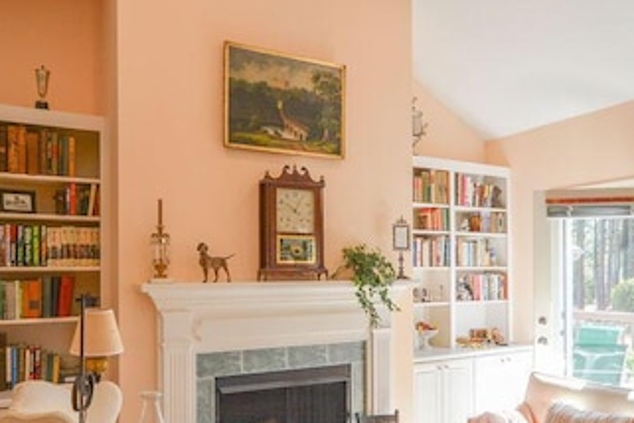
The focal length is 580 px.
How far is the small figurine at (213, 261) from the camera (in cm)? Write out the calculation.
Edge pixels: (206, 243), (206, 282)
True size: about 25.4 cm
Apparent size = 282 - 243 = 39 px
Distance from the camera = focal length * true size / apparent size = 580 * 25.4 / 39 = 377.7 cm
